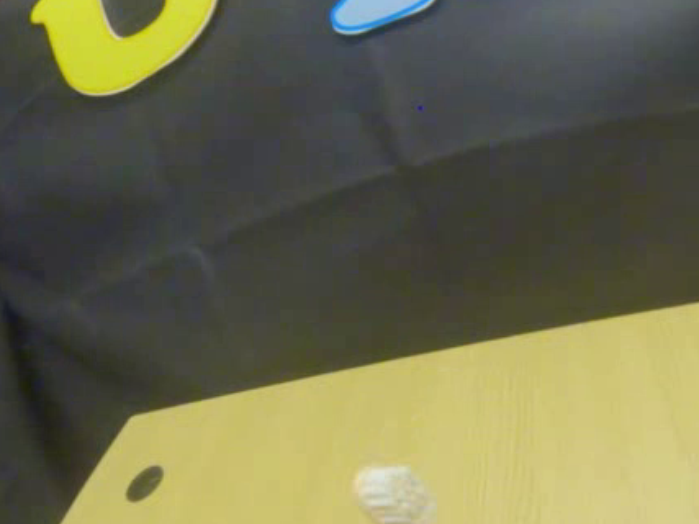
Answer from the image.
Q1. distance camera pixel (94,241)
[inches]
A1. 26.1 inches.

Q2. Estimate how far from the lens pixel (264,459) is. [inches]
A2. 17.1 inches.

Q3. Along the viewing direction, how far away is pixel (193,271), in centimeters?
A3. 62.1 centimeters.

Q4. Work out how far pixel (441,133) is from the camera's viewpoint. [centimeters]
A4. 46.7 centimeters.

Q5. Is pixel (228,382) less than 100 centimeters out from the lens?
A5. Yep.

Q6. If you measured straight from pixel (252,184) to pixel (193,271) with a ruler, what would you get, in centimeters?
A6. 14.7 centimeters.

